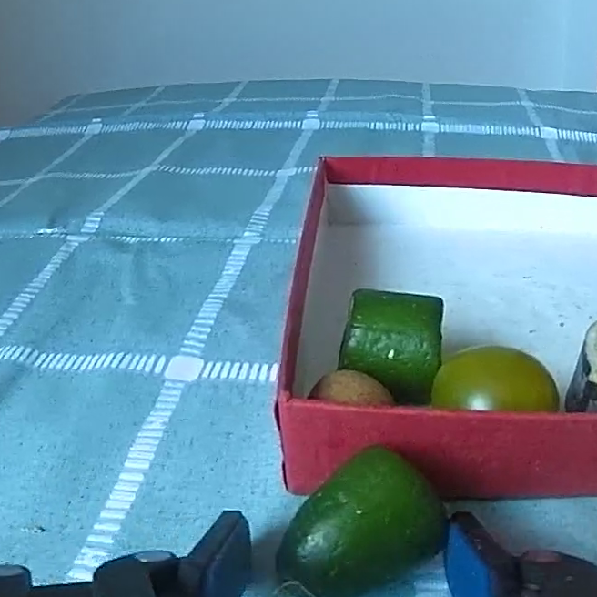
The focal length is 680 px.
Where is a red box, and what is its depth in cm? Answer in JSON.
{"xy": [517, 247], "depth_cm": 30.4}
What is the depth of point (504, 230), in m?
0.315
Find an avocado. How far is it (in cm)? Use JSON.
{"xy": [376, 518], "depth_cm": 14.7}
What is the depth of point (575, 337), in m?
0.246
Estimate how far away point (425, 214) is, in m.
0.320
